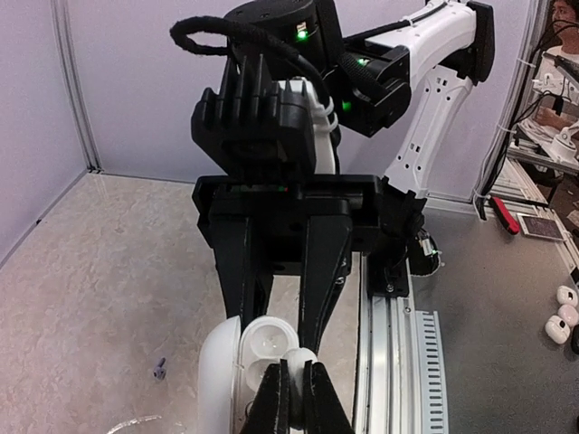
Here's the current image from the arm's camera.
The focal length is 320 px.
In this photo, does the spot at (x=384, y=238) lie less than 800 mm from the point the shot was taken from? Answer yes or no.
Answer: Yes
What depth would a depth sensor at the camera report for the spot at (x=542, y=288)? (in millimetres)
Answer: I'd say 487 mm.
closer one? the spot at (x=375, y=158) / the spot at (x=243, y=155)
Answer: It looks like the spot at (x=243, y=155) is nearer.
